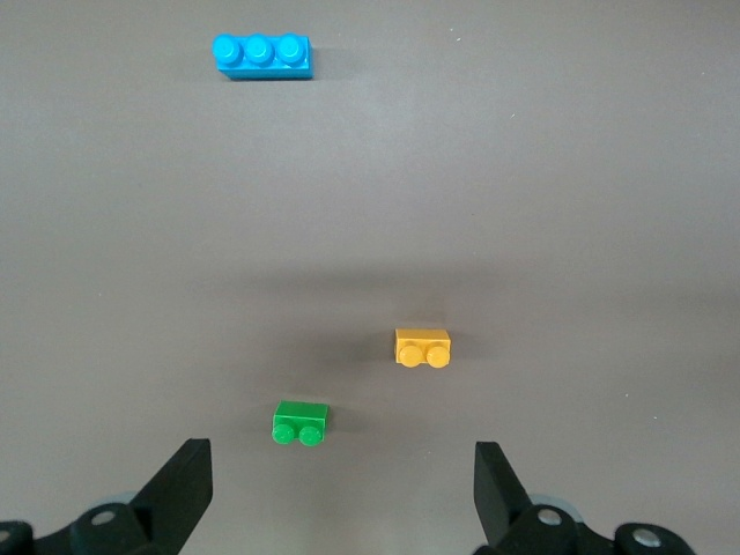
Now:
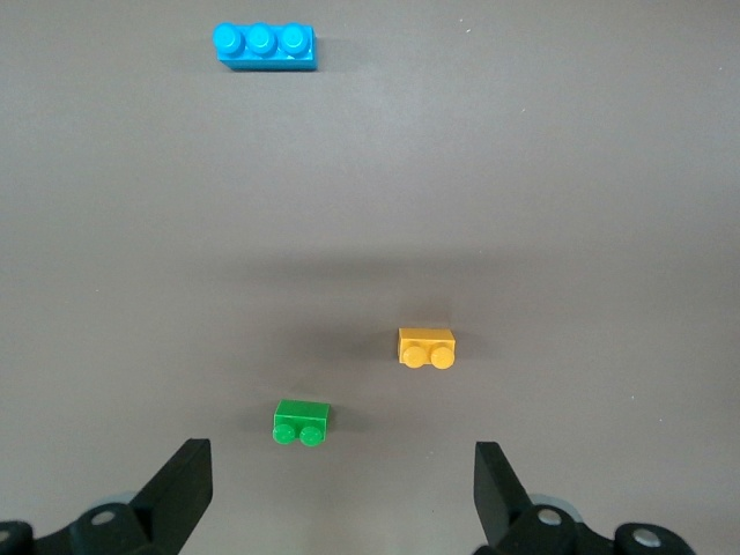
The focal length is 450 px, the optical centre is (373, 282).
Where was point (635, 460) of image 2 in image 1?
[631, 458]
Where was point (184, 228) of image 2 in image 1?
[185, 232]
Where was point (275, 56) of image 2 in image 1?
[272, 65]
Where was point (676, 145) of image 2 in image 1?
[663, 147]
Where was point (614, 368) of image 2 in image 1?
[608, 366]
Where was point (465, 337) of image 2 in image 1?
[460, 336]
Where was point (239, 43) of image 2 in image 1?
[238, 53]
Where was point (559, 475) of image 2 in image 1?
[556, 474]
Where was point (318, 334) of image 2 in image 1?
[316, 336]
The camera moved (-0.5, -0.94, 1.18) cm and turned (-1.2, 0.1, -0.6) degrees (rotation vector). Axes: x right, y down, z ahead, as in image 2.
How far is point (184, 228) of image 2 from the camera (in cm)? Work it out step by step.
Match in image 1: (185, 232)
Lens distortion: small
With the camera's turn undone = (185, 232) rotated by (1.2, -0.1, 0.6) degrees = (184, 220)
Disparity in y = 220 - 228 = -8 px, too small to triangulate
Depth ≈ 51.6 cm
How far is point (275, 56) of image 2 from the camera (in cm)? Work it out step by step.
Match in image 1: (272, 65)
Lens distortion: small
With the camera's turn undone = (272, 65) rotated by (1.2, -0.1, 0.6) degrees = (272, 52)
Disparity in y = 52 - 56 = -4 px, too small to triangulate
Depth ≈ 44.3 cm
